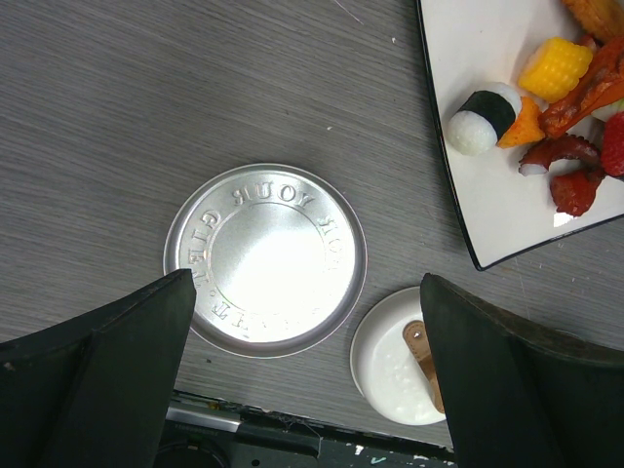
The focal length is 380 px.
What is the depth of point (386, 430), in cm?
31.6
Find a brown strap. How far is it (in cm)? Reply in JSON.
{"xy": [414, 333], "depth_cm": 27.2}
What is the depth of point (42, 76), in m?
0.231
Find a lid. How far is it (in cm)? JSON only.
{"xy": [267, 236], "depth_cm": 27.0}
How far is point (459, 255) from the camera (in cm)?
29.5
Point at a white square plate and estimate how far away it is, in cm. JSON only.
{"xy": [478, 43], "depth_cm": 25.3}
